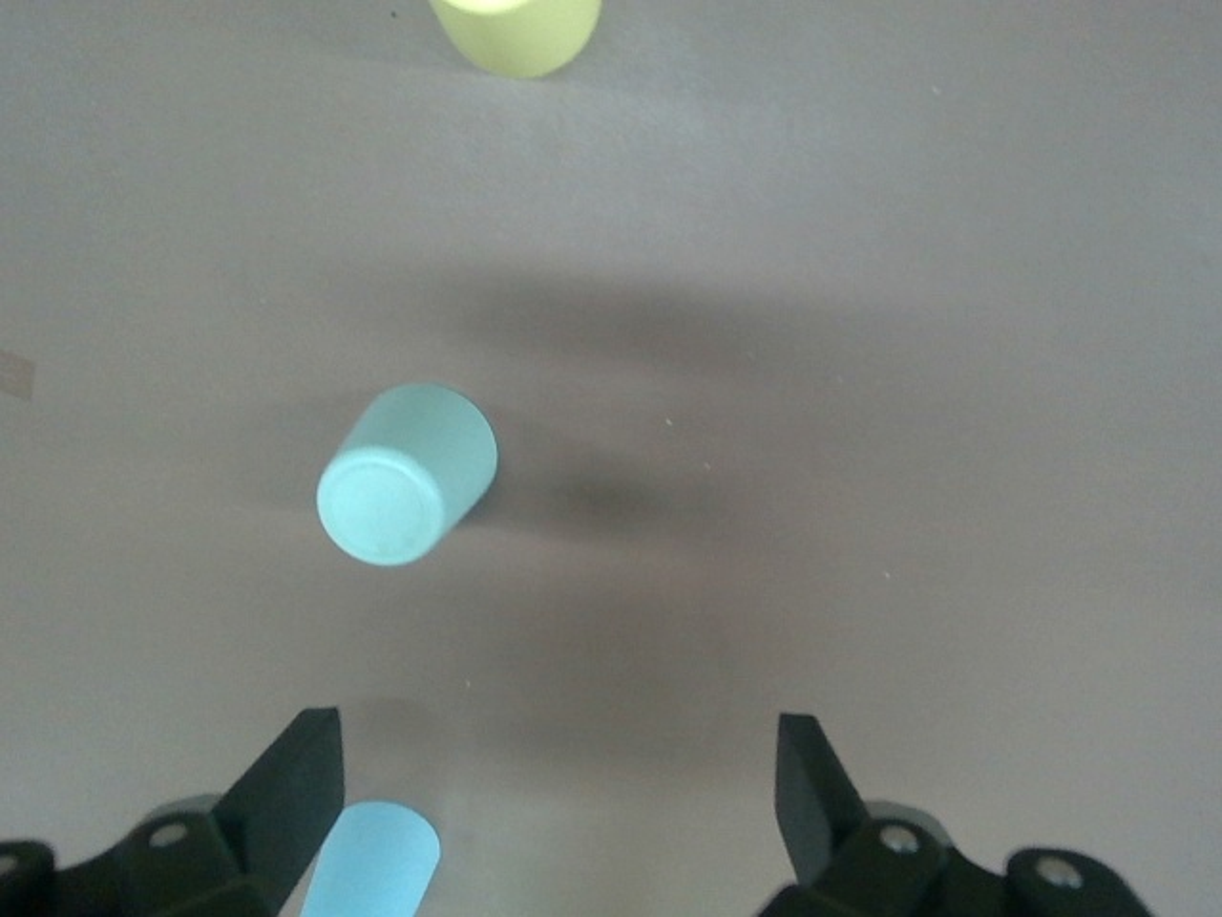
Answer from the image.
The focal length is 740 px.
where is the yellow cup at (x=524, y=39) relative to the blue cup at (x=413, y=467) in camera left/right, up/down, forward/back terms? (in centimeters) Round it.
5 cm to the right; 17 cm up; 2 cm back.

Do you think the blue cup at (x=413, y=467) is too wide for the gripper fingers if they open to 10 cm? (yes/no)
No.

